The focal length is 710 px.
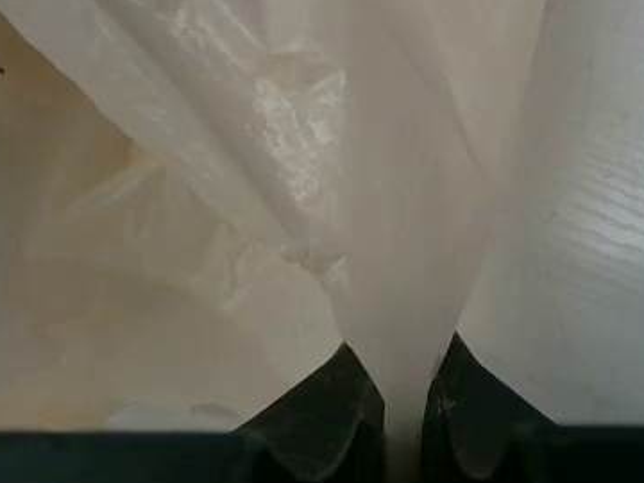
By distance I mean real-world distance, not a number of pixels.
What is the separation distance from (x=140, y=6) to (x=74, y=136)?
0.179ft

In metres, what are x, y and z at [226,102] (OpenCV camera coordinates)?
(-0.022, -0.032, 0.167)

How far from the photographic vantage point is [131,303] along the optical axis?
0.209 metres

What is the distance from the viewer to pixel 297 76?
0.540 ft

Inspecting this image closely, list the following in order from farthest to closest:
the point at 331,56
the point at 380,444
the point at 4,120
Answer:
the point at 4,120, the point at 331,56, the point at 380,444

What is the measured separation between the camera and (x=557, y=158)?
7.25 inches

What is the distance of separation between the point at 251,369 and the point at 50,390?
5.4 cm

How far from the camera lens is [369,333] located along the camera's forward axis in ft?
0.402

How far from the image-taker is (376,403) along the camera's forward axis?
0.298ft

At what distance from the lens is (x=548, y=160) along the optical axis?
0.185 m

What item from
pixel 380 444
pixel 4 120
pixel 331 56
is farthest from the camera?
pixel 4 120

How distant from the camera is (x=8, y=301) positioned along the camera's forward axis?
0.206 m

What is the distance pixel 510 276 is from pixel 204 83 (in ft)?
0.304

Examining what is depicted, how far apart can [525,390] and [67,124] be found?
0.480 ft

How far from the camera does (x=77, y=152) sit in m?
0.207

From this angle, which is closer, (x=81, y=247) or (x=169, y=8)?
(x=169, y=8)

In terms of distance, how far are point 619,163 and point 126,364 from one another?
0.147 meters

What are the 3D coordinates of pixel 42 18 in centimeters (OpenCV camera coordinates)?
(-6.3, -5.1, 16.6)

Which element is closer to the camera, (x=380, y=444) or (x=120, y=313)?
(x=380, y=444)

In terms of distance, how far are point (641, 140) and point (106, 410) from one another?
162mm

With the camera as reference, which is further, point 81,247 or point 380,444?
point 81,247

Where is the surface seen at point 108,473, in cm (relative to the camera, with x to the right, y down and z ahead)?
(-1.0, 1.1, 3.4)

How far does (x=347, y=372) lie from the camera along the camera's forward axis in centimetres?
10.2
